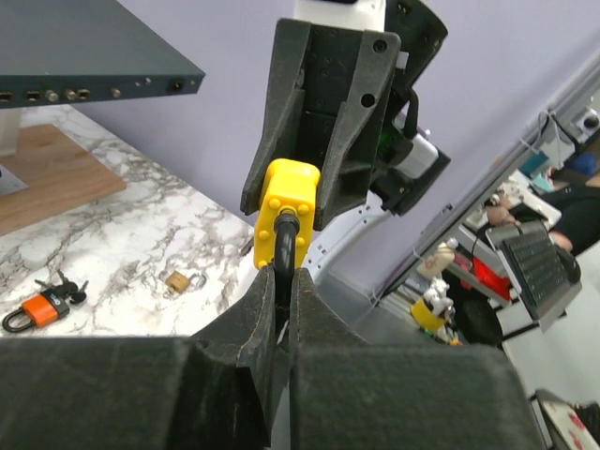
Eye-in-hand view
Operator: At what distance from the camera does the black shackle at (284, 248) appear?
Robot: 14.4 cm
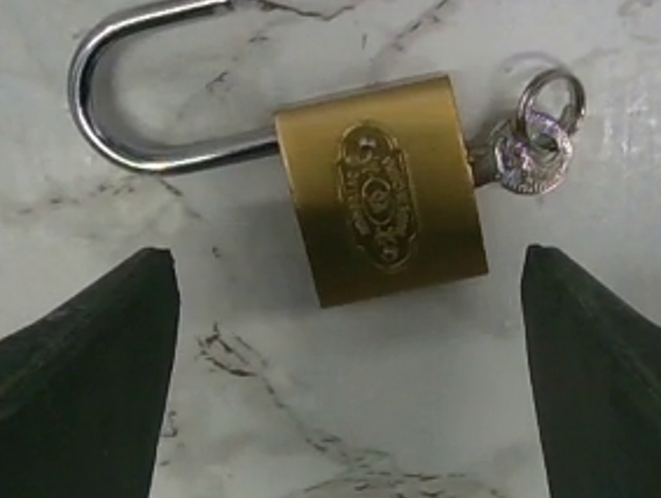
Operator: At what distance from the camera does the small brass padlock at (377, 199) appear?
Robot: 15.9 cm
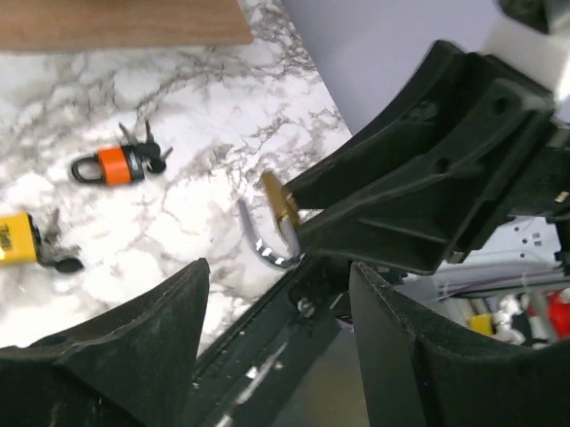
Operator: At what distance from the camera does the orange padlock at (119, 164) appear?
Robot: 44.0 cm
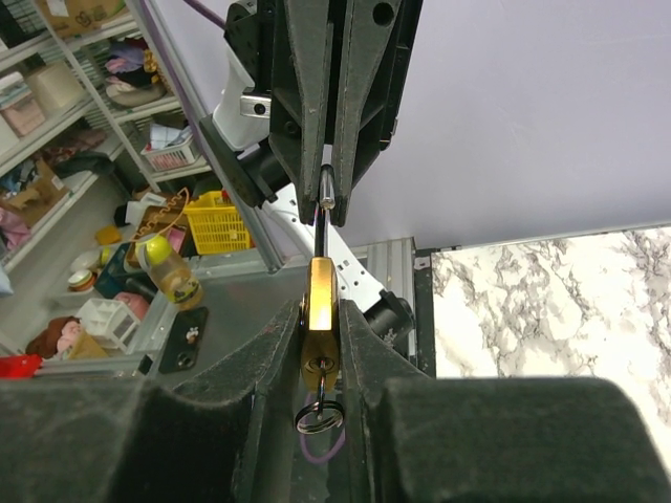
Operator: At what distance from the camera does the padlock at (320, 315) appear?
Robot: 12.3 cm
